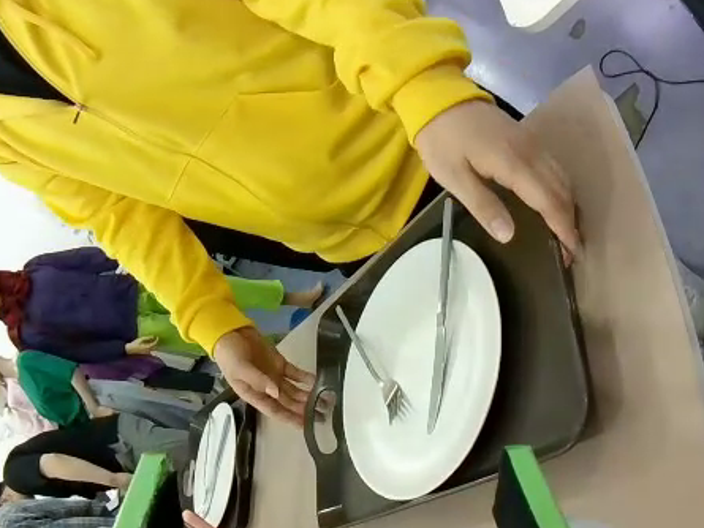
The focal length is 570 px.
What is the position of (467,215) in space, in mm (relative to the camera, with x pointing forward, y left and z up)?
(565, -115, 49)

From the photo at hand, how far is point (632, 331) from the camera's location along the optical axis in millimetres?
361

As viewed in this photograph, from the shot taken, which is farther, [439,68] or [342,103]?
[342,103]

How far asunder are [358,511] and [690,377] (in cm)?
39.6

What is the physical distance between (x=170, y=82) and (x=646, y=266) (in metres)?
0.50

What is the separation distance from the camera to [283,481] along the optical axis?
782 millimetres

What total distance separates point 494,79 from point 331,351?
5.858 ft

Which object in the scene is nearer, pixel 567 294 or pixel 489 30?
pixel 567 294

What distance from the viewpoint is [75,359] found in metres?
2.48

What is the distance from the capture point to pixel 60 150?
0.63 metres

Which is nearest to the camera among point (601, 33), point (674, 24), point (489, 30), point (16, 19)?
point (16, 19)

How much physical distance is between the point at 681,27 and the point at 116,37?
1.49 m

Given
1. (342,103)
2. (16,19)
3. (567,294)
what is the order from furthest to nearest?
(342,103) → (16,19) → (567,294)

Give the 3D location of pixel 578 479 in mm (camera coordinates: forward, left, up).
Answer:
(360, -159, -148)

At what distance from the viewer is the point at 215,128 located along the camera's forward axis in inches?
24.85

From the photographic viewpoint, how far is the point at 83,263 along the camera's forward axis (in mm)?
2548

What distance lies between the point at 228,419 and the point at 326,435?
0.40 metres

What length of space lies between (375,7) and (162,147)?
30.8 centimetres

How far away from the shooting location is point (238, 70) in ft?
1.95

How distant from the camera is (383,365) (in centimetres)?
61.9

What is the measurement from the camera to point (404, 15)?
0.48 m

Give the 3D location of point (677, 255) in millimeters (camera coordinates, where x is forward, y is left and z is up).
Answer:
(1224, -779, 35)

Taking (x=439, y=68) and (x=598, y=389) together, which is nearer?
(x=598, y=389)
